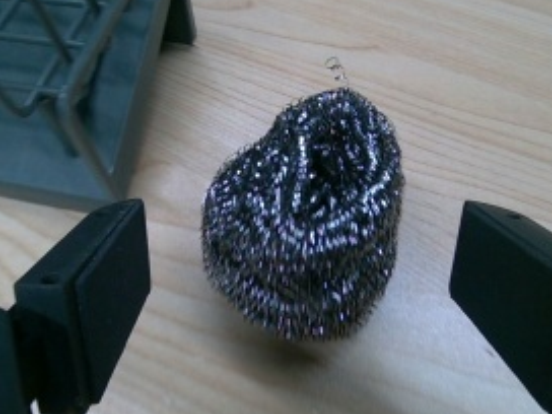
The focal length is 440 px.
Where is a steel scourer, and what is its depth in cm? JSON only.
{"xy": [303, 218], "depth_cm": 10.6}
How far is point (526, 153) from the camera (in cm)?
17.0
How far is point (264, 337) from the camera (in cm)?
14.2
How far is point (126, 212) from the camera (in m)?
0.091
